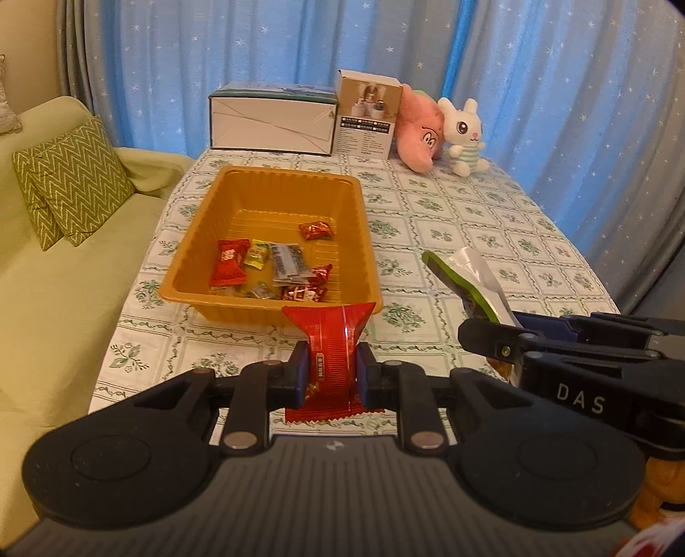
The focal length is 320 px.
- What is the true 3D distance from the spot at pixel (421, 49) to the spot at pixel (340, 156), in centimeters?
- 41.6 centimeters
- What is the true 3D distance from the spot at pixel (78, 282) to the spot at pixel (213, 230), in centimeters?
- 70.2 centimeters
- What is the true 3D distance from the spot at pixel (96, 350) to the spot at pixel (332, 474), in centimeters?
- 88.1 centimeters
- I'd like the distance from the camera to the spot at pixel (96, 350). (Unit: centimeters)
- 64.9 centimeters
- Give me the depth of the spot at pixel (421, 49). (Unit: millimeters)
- 697 millimeters
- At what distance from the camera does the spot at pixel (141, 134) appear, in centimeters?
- 109.3 centimeters
